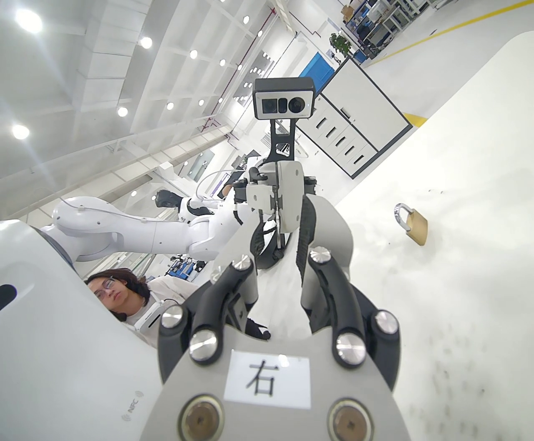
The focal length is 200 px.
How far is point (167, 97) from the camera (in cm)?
458.0
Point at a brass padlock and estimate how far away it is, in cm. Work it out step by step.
Location: (413, 226)
Edges: (394, 207), (426, 236)
Apparent size = √((426 − 394)² + (236 − 207)²) = 43 px
True size ≈ 6.3 cm
Distance from the camera = focal length × true size ÷ apparent size = 200 × 6.3 ÷ 43 = 29.3 cm
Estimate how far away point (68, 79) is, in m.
2.704
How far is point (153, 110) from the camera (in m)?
4.535
